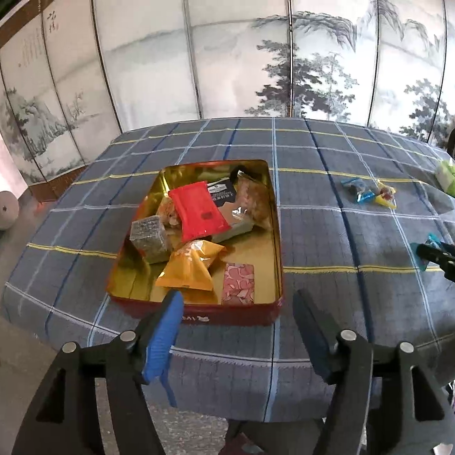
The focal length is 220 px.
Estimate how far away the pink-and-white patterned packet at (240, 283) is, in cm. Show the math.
Physical span: about 3.1 cm
Edges: (223, 283), (254, 284)
Span in pixels = sqrt((254 - 223)^2 + (284 - 283)^2) = 31 px
Depth = focal length * physical span / span in pixels = 220 * 3.1 / 31 = 22.0 cm
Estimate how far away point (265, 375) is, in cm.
17.1
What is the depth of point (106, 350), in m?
0.06
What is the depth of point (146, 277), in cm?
25.0
